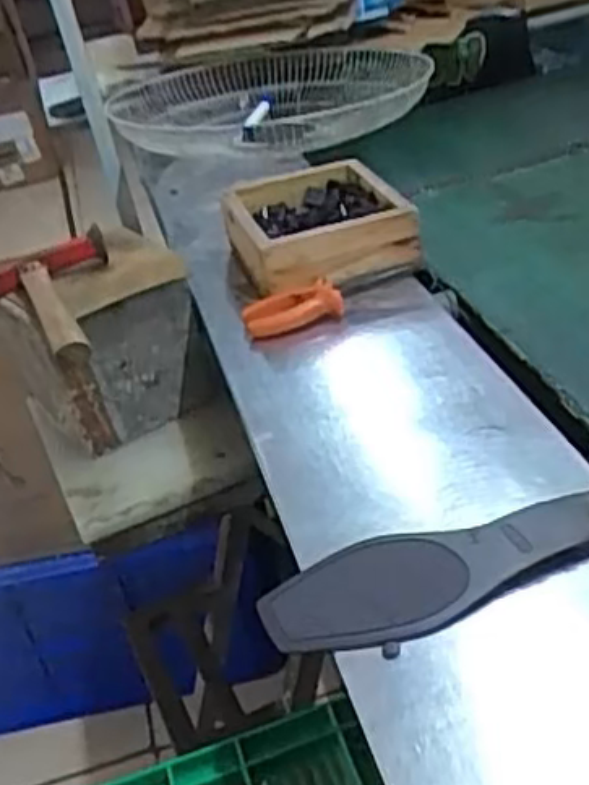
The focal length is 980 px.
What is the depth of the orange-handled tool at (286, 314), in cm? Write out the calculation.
Edges: (243, 325), (341, 295)
Actual span parallel to the image plane ≈ 9.0 cm
Span in pixels = sqrt((341 - 243)^2 + (325 - 295)^2) = 102 px
Depth = focal length * actual span / span in pixels = 980 * 9.0 / 102 = 86.5 cm
